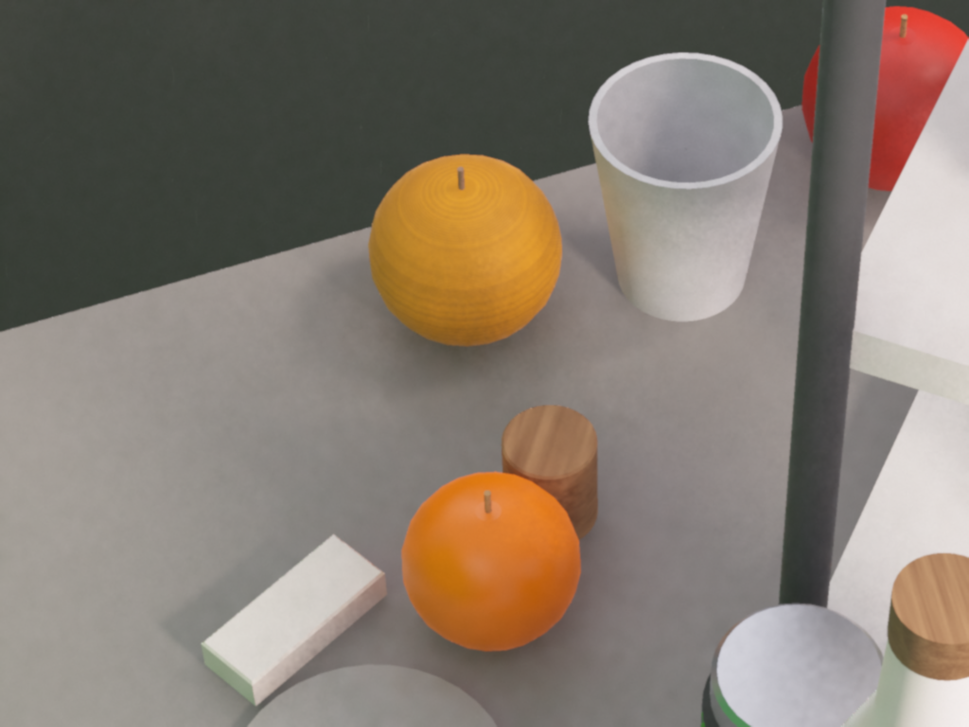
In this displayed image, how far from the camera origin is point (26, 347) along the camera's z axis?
113.4 cm

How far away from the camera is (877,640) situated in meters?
1.007

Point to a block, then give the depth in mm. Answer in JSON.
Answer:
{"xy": [294, 619], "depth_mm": 1025}

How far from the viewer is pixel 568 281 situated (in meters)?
1.148

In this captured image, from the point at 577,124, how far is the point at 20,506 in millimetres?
560

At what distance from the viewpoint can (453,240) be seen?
1.077m

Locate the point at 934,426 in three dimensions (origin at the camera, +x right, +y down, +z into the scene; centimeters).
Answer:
(16.9, 2.4, 106.9)

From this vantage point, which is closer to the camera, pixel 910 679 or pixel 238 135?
pixel 910 679

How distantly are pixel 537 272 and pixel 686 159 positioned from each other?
0.293ft

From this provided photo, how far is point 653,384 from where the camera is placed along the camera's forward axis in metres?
1.111

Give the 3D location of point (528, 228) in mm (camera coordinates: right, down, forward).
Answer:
(17, -51, 1086)

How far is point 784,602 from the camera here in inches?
38.44

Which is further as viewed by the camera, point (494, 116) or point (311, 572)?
point (494, 116)

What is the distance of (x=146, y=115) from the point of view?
1.444 metres

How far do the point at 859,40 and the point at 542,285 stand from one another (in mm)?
336

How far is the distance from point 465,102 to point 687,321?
41.4 cm

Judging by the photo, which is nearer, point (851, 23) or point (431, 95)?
point (851, 23)

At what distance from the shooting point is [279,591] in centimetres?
103.3
